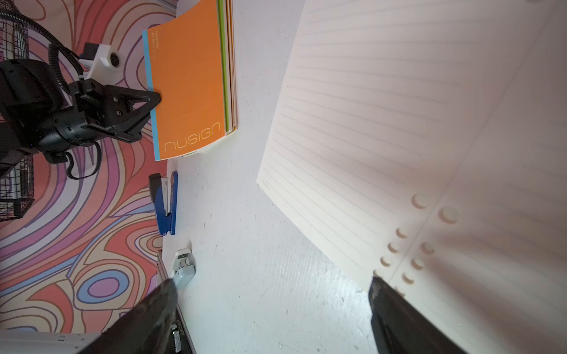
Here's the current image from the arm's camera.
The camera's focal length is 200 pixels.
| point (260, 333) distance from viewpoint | 22.1 centimeters |
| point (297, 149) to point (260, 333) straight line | 19.4 centimeters |
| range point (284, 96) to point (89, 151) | 61.4 centimeters |
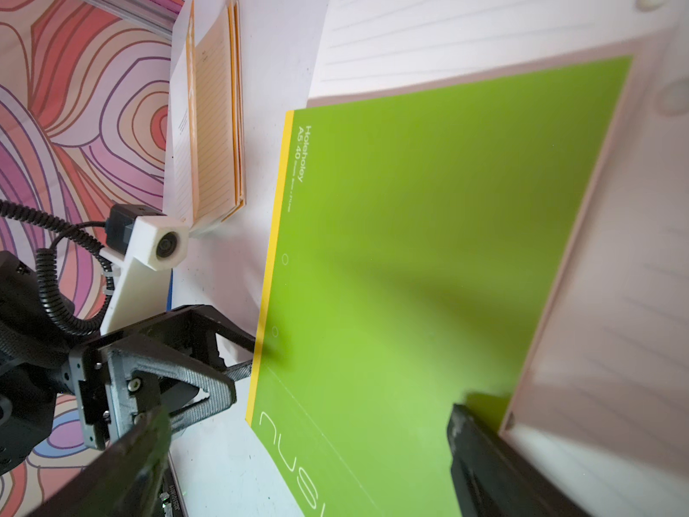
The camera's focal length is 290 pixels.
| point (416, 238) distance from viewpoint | 12.2 centimeters |
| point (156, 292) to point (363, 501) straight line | 19.5 centimeters |
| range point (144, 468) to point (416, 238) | 11.5 centimeters |
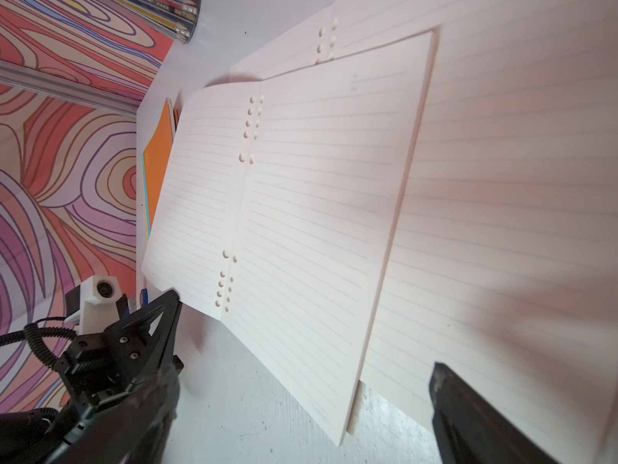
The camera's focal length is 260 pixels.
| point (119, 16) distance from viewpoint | 44.8 centimeters |
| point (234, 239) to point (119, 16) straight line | 47.9 centimeters |
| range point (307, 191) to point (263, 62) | 13.3 centimeters |
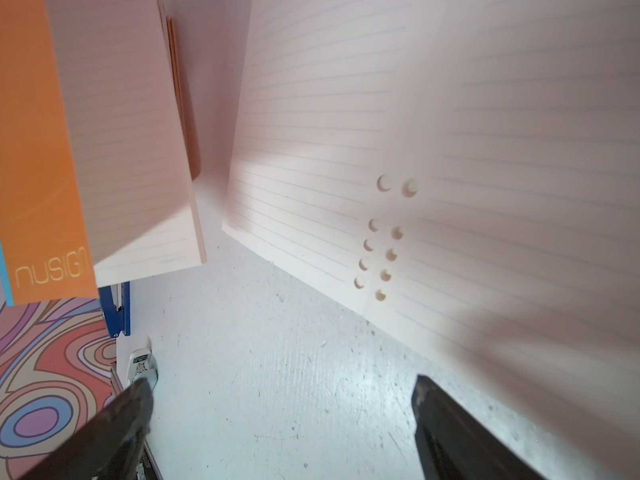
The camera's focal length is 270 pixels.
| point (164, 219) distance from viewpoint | 16.6 centimeters |
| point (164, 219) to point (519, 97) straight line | 18.5 centimeters |
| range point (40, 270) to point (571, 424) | 27.7 centimeters |
